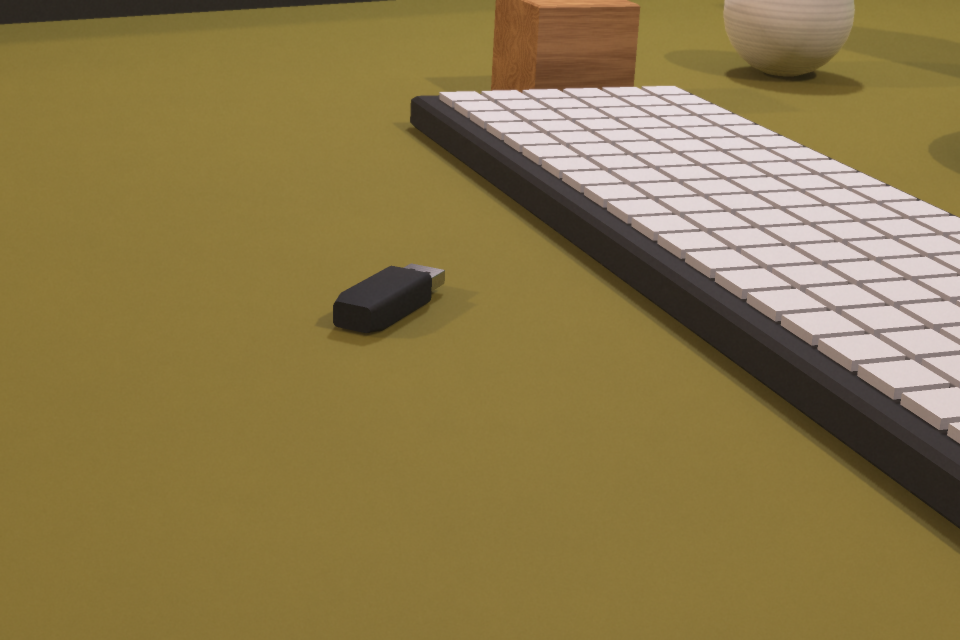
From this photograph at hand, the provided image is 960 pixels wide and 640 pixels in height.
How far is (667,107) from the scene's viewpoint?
0.691 m

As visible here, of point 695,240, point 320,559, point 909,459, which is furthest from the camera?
point 695,240

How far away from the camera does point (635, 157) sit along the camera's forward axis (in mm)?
614

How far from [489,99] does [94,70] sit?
0.210 metres

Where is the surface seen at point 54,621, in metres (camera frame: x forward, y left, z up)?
(0.311, 0.081, -0.057)

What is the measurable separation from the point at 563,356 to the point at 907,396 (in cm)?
10.1

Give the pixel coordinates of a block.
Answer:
(564, 44)

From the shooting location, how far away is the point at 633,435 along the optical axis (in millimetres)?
408

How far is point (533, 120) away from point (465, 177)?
1.73 inches

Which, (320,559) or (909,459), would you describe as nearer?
(320,559)

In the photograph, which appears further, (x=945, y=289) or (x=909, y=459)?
(x=945, y=289)

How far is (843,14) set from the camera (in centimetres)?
82.7

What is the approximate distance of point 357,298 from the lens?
46.6cm

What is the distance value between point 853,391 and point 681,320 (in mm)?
86

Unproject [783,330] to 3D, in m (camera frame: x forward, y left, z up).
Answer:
(0.445, -0.082, -0.003)

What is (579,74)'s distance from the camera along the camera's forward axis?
740 millimetres

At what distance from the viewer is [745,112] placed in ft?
2.527

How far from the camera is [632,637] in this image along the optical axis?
0.316 meters
